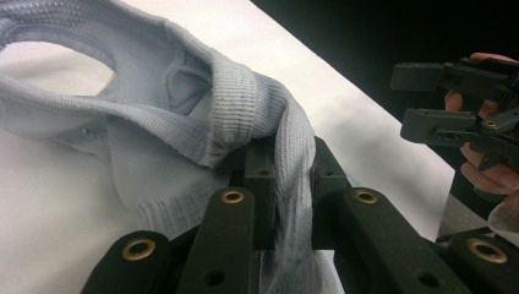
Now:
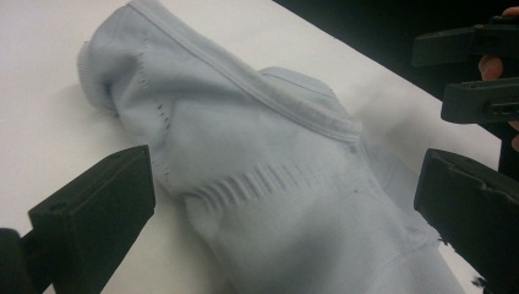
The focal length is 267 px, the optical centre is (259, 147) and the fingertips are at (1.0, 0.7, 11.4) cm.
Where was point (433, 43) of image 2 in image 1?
[410, 72]
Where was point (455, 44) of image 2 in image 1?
[428, 76]
